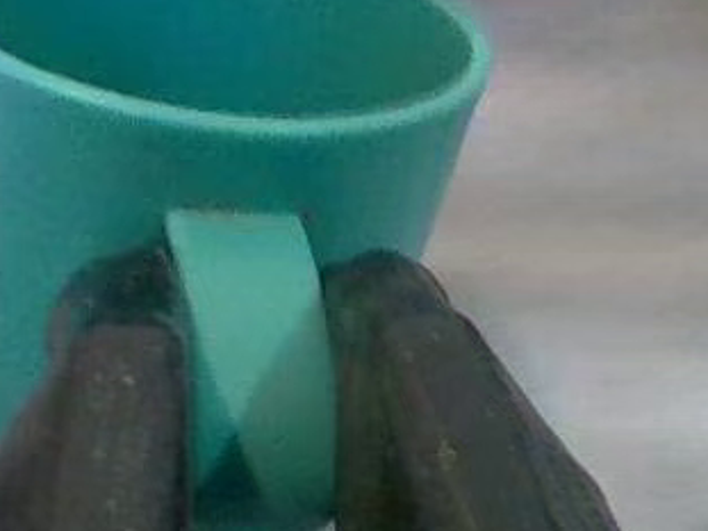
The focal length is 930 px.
1. Is the teal mug at (206, 169) more distant from the camera than 6 cm?
Yes
2. How far is point (137, 190) from me, looking through this camera in centimetres? Answer in a sentence.
It's about 9 cm away.
3. Does point (394, 479) fall at a range of less than 2.9 cm from the camera?
No
4. Estimate how far from the lens point (574, 342) is. I need it in centimetres. Tell me briefly.
Maybe 23 cm.
